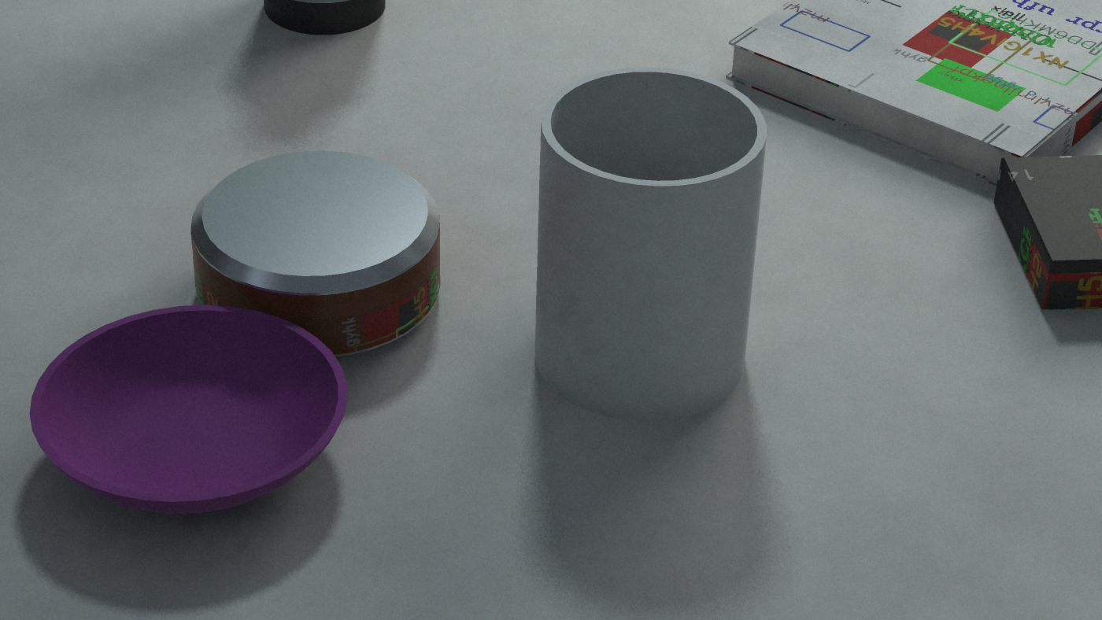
[request] depth of point (760, 329)
Use inches.
[reply] roughly 30.7 inches
[request] What's the distance to the mug seen at (646, 245) from the camera position? Use inches.
[reply] roughly 27.4 inches
[request] Is the can seen at (321, 247) nearer than 60 inches to the camera or not? (yes/no)
[reply] yes
[request] Find the distance between the bowl seen at (189, 407) and the camera. Use inches.
[reply] roughly 28.8 inches
[request] please estimate depth for point (528, 213)
Use inches.
[reply] roughly 32.8 inches
[request] What distance separates point (662, 545) from the camera? Use inches.
[reply] roughly 27.1 inches
[request] I'd like the distance from the camera to point (280, 285). Use inches.
[reply] roughly 29.1 inches
[request] Is it more than 60 inches from the camera to point (703, 371)? (yes/no)
[reply] no
